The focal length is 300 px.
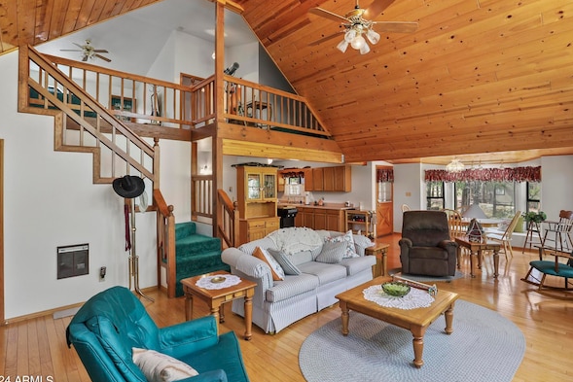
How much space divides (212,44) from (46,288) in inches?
243

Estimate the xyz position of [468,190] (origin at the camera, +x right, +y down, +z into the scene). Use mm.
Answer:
(5328, -25, 8530)

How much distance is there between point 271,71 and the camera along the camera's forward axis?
7.16 metres

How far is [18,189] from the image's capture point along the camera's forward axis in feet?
11.2

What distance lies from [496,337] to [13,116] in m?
5.65

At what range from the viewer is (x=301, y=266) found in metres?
3.96

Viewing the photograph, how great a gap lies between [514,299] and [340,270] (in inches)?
92.2

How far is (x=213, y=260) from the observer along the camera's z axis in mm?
4518

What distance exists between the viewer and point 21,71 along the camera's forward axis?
3.47m

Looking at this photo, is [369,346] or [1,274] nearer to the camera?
[369,346]

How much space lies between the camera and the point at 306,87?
5787mm

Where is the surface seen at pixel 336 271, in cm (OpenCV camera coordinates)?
(63, 102, 374)

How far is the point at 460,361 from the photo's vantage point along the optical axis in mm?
2507

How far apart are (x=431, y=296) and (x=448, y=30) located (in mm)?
3273

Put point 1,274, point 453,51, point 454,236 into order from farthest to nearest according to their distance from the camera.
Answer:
1. point 454,236
2. point 453,51
3. point 1,274

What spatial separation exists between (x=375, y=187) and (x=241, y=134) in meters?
4.37

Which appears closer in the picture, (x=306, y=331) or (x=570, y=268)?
(x=306, y=331)

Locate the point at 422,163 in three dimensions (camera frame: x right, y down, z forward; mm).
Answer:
(3995, -794, 8579)

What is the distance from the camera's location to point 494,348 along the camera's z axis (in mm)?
2698

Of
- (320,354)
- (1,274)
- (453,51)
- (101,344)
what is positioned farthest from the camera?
(453,51)

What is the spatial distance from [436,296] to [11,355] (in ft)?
13.1

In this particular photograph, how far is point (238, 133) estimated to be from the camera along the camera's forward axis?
5013 mm
